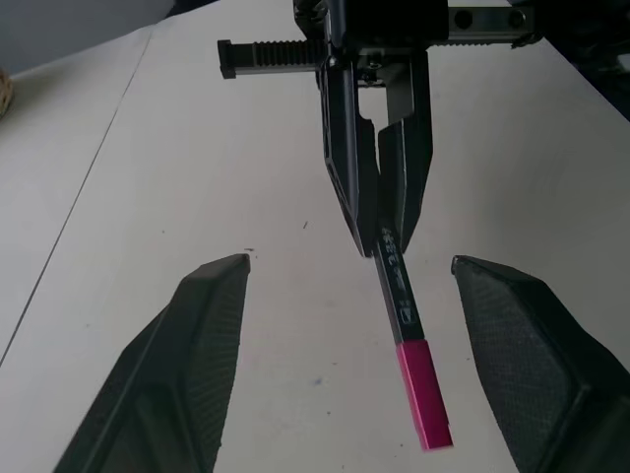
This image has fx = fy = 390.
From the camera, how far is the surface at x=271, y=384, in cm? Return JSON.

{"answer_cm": 18.2}

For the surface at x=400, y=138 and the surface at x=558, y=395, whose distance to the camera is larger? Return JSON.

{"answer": "surface at x=400, y=138"}

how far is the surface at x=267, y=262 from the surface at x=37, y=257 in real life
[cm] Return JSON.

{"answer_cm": 20.5}

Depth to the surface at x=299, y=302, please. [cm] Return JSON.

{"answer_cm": 20.4}

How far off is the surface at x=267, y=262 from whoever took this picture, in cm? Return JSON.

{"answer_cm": 22.6}

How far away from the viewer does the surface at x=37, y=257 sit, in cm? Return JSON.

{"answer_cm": 30.2}

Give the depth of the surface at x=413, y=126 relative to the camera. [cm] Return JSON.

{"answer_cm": 13.7}

